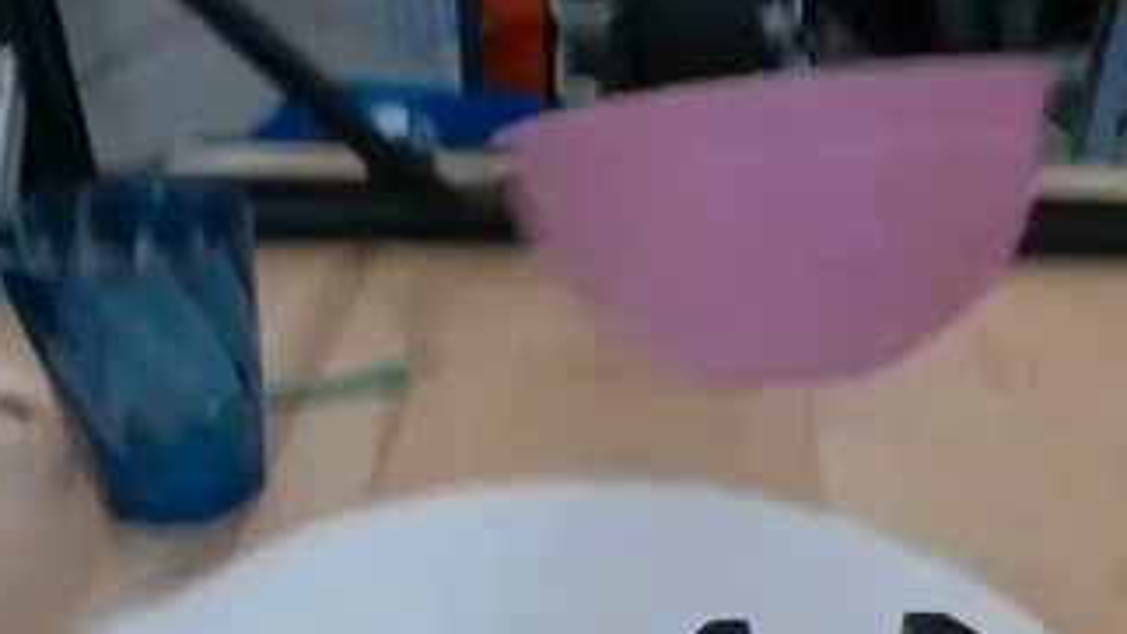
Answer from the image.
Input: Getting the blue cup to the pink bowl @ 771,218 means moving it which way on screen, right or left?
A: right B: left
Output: A
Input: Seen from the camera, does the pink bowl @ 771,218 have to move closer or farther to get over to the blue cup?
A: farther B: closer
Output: A
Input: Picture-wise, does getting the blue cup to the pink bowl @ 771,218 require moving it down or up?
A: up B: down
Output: A
